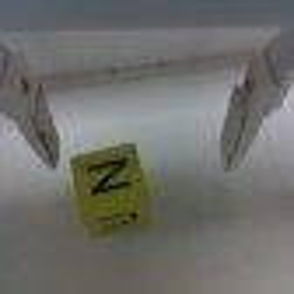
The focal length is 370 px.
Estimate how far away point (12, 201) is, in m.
0.214
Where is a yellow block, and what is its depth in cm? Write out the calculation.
Pixel: (113, 190)
Opposite edges: (79, 197), (144, 181)
Span in the image = sqrt((144 - 79)^2 + (197 - 181)^2) = 67 px
Physical span: about 3.2 cm
Distance = focal length * physical span / span in the image = 370 * 3.2 / 67 = 17.7 cm
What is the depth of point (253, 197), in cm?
21.1
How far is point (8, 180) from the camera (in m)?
0.220
